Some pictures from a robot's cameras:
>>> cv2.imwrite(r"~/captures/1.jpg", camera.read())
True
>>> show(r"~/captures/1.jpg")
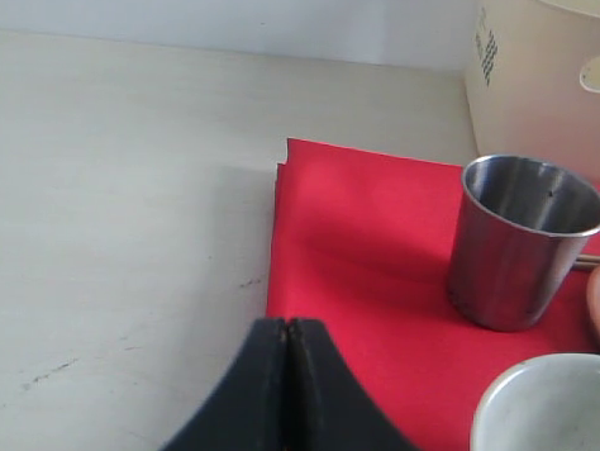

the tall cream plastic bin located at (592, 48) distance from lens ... 0.419 m
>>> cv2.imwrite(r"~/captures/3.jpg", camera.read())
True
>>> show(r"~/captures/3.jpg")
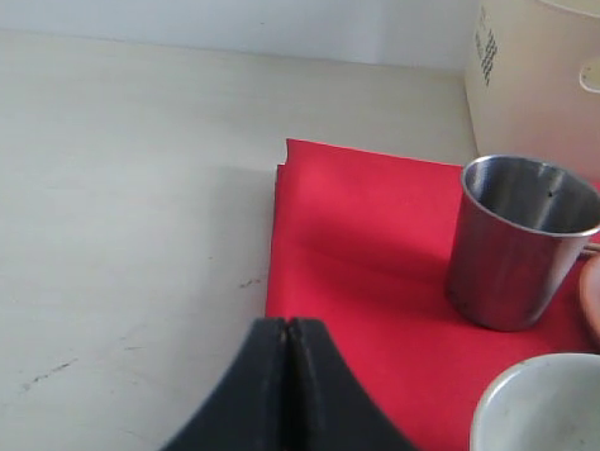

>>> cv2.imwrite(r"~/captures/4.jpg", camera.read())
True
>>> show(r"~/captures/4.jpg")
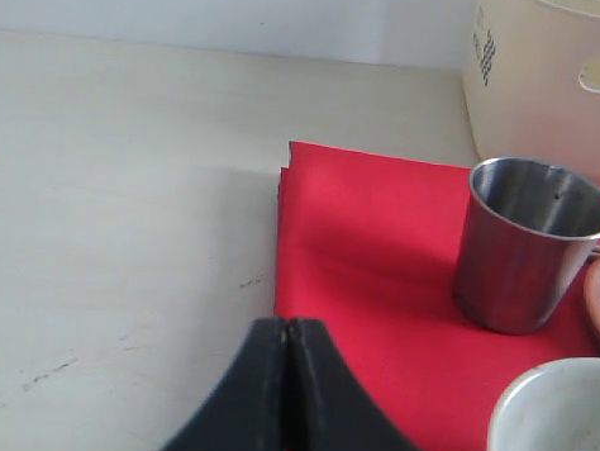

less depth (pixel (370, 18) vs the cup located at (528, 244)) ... the cup located at (528, 244)
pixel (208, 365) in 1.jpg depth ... 0.339 m
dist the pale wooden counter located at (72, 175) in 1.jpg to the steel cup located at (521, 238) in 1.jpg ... 0.321 m
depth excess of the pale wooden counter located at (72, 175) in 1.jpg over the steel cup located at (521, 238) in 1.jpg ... 0.148 m
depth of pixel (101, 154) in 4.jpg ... 0.485 m
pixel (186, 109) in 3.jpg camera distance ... 0.554 m
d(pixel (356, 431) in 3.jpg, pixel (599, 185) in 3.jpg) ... 0.455 m
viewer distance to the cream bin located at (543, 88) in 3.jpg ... 0.450 m
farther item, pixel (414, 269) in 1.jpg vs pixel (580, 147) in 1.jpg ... pixel (580, 147) in 1.jpg
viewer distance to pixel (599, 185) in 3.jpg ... 0.476 m
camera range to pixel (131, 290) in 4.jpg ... 0.372 m
